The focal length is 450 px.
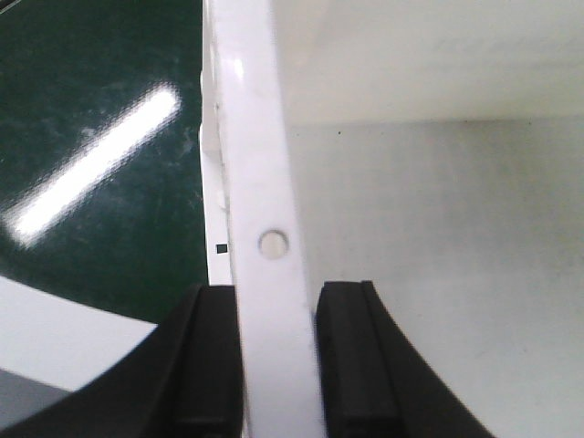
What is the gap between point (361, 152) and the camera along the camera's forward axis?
34.0cm

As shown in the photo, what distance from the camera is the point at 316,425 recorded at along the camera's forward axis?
86 millimetres

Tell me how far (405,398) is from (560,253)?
1.093 feet

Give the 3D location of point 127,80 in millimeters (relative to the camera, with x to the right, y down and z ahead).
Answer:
(-160, -124, 470)

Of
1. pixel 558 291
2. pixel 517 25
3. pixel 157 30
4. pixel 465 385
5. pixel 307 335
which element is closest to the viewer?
pixel 307 335

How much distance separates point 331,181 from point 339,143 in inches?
1.19

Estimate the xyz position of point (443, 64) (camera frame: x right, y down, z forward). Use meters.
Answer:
(0.094, -0.079, 0.264)

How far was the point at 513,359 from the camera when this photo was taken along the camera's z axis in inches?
12.32

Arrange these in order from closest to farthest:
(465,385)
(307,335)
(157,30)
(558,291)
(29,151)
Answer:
(307,335), (465,385), (558,291), (29,151), (157,30)

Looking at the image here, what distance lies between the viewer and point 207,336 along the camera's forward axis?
9.2cm

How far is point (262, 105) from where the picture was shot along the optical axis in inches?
4.38

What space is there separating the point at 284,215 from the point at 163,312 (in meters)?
0.308

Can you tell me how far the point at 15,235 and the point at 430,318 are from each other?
341 mm

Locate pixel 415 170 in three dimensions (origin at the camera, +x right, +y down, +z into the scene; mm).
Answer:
(102, -23, 343)

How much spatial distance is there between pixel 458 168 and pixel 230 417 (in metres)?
0.317

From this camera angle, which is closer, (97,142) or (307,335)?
(307,335)

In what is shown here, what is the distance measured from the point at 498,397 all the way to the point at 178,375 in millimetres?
295

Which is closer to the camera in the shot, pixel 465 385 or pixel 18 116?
pixel 465 385

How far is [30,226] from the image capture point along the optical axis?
1.291 ft

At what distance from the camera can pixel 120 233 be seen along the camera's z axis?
0.402 meters

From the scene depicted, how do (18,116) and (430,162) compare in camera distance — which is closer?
(430,162)

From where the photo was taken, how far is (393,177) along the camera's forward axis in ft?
1.111

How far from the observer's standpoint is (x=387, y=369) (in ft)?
0.265
